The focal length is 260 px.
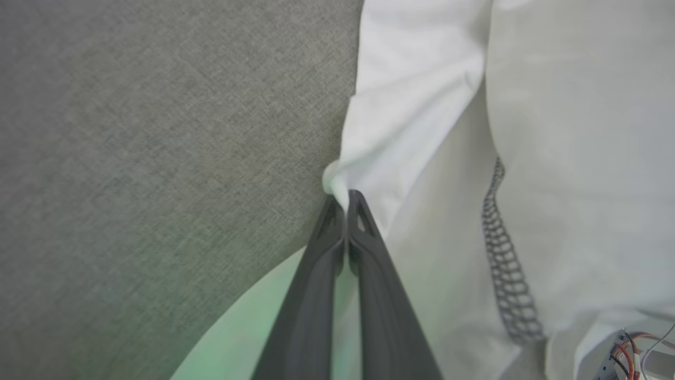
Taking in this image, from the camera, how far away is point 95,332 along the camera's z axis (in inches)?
2.92

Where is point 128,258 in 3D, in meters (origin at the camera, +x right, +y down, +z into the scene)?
(-0.066, 0.025, 0.079)

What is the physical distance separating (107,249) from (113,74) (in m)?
0.056

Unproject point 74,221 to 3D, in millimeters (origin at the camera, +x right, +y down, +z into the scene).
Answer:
(-80, 13, 75)

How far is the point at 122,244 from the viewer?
79mm

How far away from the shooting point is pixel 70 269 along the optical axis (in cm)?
7.3

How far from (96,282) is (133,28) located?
83 mm

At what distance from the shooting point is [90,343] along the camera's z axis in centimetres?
7.4

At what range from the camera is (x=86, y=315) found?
0.242ft

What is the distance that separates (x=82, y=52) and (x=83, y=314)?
83 millimetres

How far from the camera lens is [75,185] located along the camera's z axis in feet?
0.247

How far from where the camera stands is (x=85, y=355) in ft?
0.239

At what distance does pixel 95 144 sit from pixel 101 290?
0.045 m

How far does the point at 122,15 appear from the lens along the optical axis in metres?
0.082

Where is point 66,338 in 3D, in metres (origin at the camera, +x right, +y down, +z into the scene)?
(-0.082, 0.048, 0.072)

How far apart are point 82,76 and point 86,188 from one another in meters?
0.036

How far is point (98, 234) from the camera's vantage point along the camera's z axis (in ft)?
0.251

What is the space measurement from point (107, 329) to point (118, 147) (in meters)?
0.057
